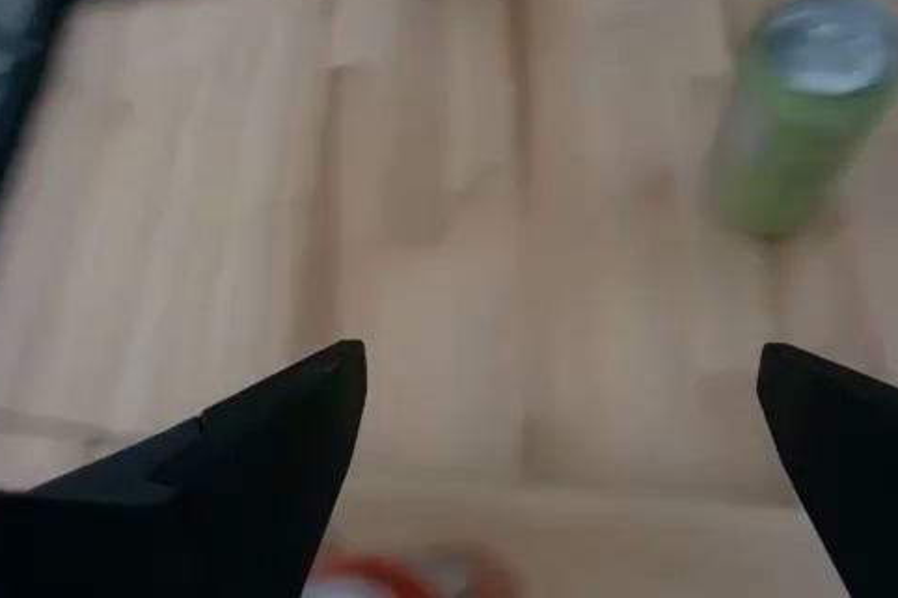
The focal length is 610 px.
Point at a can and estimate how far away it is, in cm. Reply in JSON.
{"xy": [822, 58], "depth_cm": 24.3}
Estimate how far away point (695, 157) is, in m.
0.368
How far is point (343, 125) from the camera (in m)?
0.421
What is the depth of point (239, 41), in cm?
46.9
